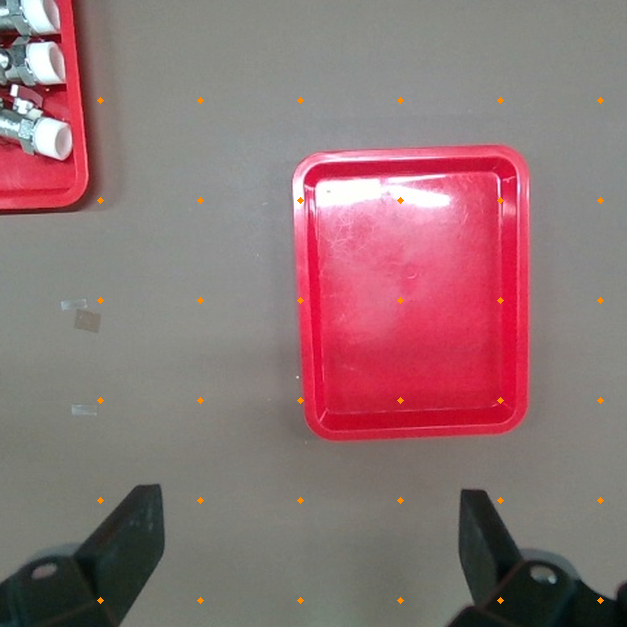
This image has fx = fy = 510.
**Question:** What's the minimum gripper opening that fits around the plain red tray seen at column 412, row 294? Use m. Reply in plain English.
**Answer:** The true width of the plain red tray seen at column 412, row 294 is 0.267 m.

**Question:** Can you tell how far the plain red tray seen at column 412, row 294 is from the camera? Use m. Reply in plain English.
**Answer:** Along the camera's viewing axis, the plain red tray seen at column 412, row 294 is 0.606 m out.

